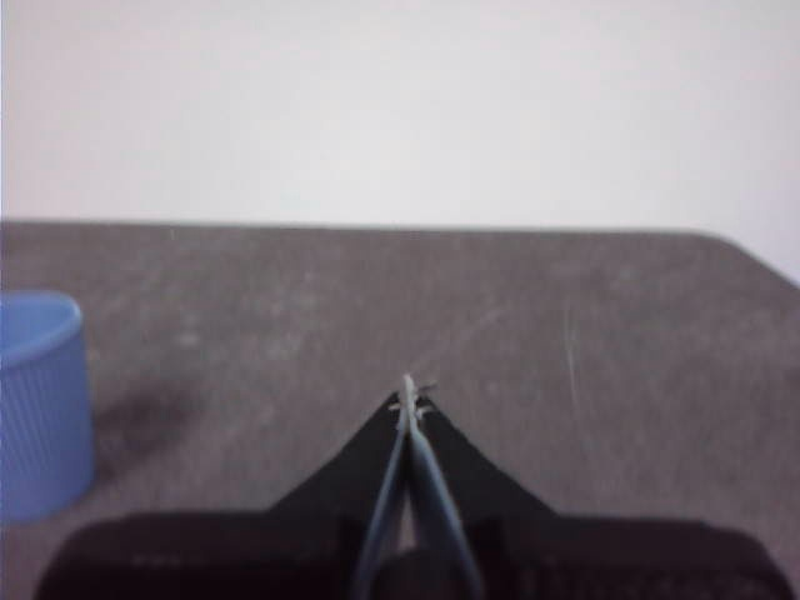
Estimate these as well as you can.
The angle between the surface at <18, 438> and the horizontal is 82 deg.
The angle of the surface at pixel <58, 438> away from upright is 11 deg.
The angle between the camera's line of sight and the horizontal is 25 deg.
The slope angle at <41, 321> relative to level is 82 deg.
